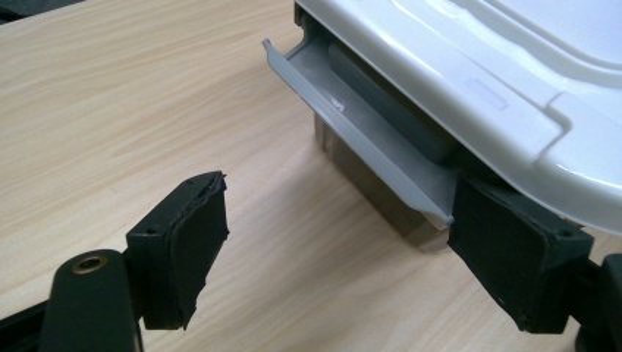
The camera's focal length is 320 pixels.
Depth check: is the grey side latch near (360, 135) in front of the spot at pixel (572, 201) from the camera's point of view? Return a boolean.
false
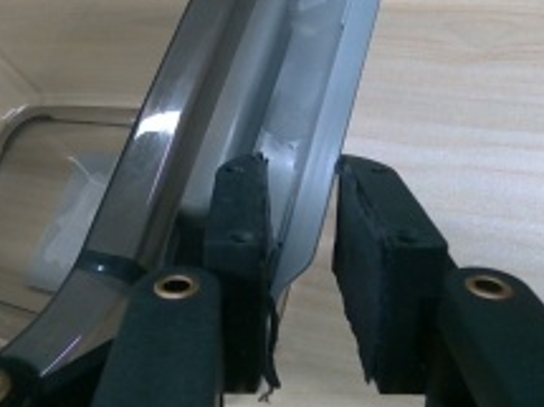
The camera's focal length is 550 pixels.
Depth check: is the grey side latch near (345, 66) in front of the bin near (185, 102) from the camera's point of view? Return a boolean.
false
